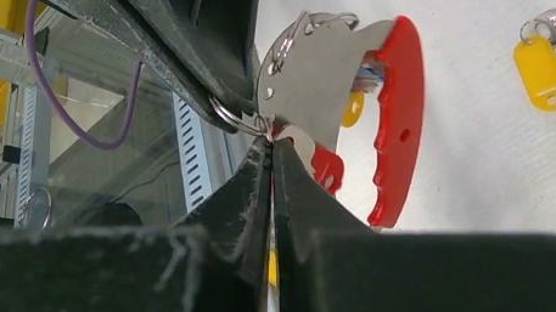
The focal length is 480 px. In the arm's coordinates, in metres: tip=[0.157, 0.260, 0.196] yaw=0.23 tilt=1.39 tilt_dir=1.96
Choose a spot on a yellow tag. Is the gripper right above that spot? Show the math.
Yellow tag: pixel (542, 74)
Spot straight below the gripper: (336, 170)
Error right in the image ≈ 0.052 m
Error up in the image ≈ 0.077 m
Image right, in the arm's axes = (cos(yaw), sin(yaw)) = (cos(0.23), sin(0.23)) = (0.974, 0.228)
Image up, in the arm's axes = (-sin(yaw), cos(yaw)) = (-0.228, 0.974)
Move = error right × image right + error up × image up = 0.052 × (0.974, 0.228) + 0.077 × (-0.228, 0.974) = (0.033, 0.087) m
Goal = tip + move = (0.157, 0.260) + (0.033, 0.087) = (0.190, 0.347) m
Distance to move = √(0.033² + 0.087²) = 0.093 m
Lined up (within 0.02 m)? 0.093 ≥ 0.02, so no
